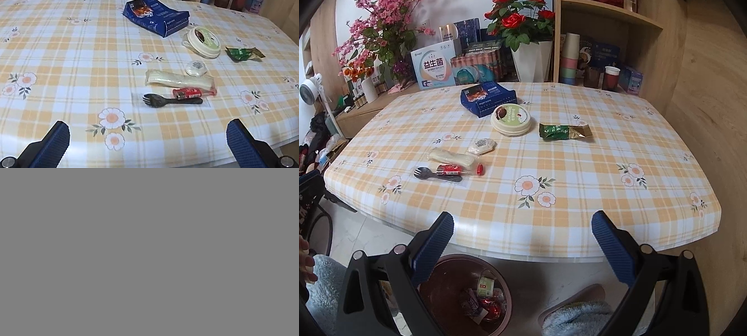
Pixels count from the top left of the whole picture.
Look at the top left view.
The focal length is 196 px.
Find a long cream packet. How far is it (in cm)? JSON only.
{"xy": [177, 79], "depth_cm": 33.6}
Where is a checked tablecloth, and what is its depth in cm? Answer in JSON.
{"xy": [37, 51], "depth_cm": 36.6}
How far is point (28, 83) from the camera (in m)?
0.296
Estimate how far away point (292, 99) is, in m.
0.369
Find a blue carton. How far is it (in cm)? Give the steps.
Position in the image: (155, 16)
Edges: (126, 3), (184, 28)
Apparent span = √((184 − 126)² + (28 − 3)²) = 63 px
Real span ≈ 17.3 cm
Depth = focal length × real span / apparent span = 196 × 17.3 / 63 = 53.8 cm
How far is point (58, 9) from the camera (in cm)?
52.7
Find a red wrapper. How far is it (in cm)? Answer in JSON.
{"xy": [187, 93], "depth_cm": 32.5}
